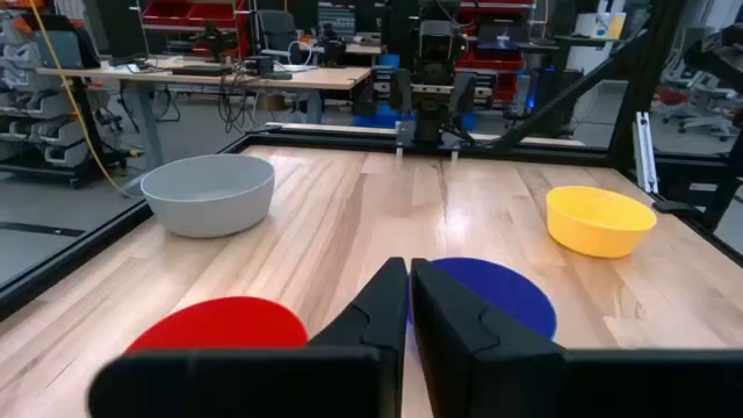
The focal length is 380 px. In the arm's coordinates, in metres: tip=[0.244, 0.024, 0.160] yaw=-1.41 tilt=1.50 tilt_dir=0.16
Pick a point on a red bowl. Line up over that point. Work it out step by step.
Red bowl: pixel (221, 323)
Where the gripper would land: below the image
Error right in the image ≈ -0.122 m
Error up in the image ≈ 0.134 m
Image right, in the arm's axes = (cos(yaw), sin(yaw)) = (cos(-1.41), sin(-1.41)) = (0.160, -0.987)
Image up, in the arm's axes = (-sin(yaw), cos(yaw)) = (0.987, 0.160)
Move = error right × image right + error up × image up = -0.122 × (0.160, -0.987) + 0.134 × (0.987, 0.160) = (0.113, 0.142) m
New position = tip + move = (0.244, 0.024) + (0.113, 0.142) = (0.357, 0.166) m
Distance to move = √(0.113² + 0.142²) = 0.181 m
Lined up before the move (within 0.02 m)? 0.181 ≥ 0.02, so no
